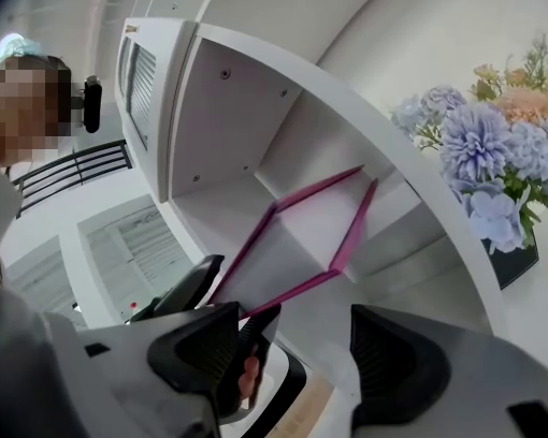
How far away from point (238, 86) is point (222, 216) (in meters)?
0.217

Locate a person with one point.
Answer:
(14,104)

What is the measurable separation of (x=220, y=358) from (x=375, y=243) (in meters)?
0.339

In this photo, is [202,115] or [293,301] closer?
[202,115]

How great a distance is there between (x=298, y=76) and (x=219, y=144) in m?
0.214

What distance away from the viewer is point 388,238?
0.922 ft

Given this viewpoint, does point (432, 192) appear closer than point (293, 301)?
Yes

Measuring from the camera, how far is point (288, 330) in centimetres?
23.4

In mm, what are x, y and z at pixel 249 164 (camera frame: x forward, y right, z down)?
(373, -58, -127)

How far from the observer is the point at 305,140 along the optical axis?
318 mm

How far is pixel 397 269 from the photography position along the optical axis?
28.3 cm

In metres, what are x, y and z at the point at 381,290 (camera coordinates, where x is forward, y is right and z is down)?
(0.315, 0.252, 0.171)

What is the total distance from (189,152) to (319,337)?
0.376 metres

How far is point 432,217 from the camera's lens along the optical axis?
0.211 m

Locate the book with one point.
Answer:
(309, 244)

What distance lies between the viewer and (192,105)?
17.0 cm

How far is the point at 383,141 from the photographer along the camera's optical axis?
0.066 m

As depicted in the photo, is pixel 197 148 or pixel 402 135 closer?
pixel 402 135

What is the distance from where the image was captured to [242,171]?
0.374 meters
